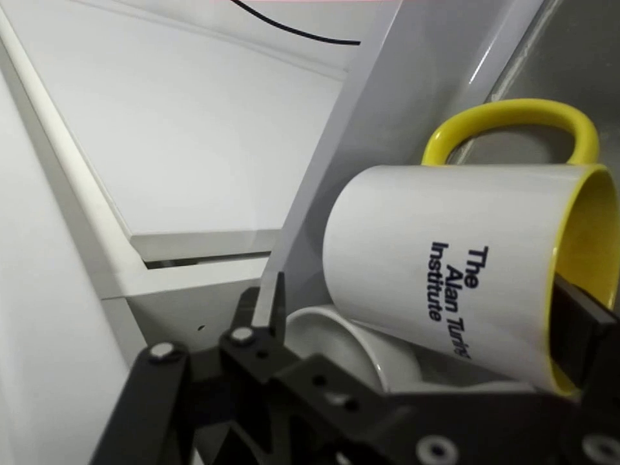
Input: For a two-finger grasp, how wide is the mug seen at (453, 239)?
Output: Roughly 11.6 cm.
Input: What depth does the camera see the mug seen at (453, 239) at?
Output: Around 15.2 cm.
